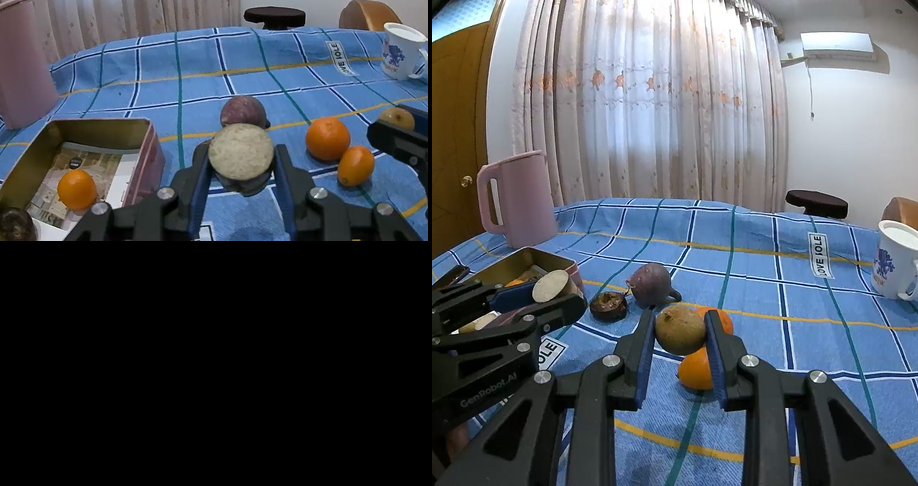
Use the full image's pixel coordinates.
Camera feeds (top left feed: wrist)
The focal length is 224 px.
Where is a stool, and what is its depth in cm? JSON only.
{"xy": [273, 16], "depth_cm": 196.6}
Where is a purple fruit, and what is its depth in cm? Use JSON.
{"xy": [243, 110], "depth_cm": 22.4}
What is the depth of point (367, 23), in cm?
116.6
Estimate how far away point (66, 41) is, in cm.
78.2
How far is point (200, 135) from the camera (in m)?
0.249
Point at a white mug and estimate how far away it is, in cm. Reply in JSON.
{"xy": [400, 56], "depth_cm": 35.1}
